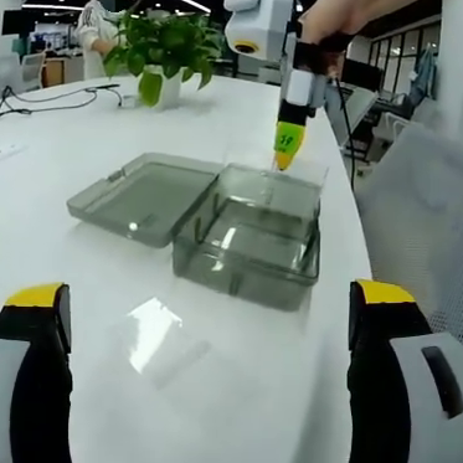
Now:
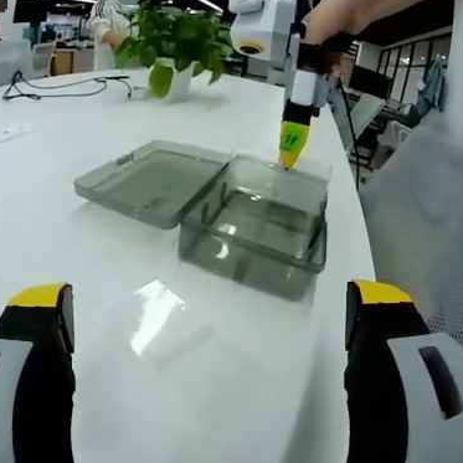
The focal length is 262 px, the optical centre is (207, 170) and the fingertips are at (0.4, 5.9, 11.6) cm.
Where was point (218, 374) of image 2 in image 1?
[216, 388]
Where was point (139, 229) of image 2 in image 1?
[132, 248]
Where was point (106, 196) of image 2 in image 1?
[98, 216]
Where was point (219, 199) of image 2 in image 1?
[211, 210]
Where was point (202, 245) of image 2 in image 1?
[197, 259]
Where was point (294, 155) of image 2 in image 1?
[290, 156]
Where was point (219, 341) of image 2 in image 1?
[216, 356]
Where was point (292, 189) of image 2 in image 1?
[285, 196]
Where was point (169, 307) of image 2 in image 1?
[166, 324]
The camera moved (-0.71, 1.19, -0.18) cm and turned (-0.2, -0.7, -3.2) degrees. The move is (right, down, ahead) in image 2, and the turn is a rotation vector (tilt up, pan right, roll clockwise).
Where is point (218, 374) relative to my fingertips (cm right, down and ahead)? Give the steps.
In image 1: (216, 388)
Lens distortion: too large to triangulate
Estimated depth ≈ 12.6 cm
Right of the camera ≈ 0.7 cm
Down from the camera ≈ 12.7 cm
From the fingertips = (right, down, depth) − fingertips = (0.7, 12.7, 12.6) − (0.4, 5.9, 11.6) = (0.3, 6.8, 1.0) cm
Between the fingers? no
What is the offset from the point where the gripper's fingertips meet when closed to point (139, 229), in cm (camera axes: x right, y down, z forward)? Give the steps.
In image 1: (132, 248)
Lens distortion: too large to triangulate
Estimated depth ≈ 24.3 cm
Right of the camera ≈ -6.5 cm
Down from the camera ≈ 5.6 cm
From the fingertips = (right, down, depth) − fingertips = (-6.5, 5.6, 24.3) − (0.4, 5.9, 11.6) = (-6.9, -0.3, 12.7) cm
Between the fingers? no
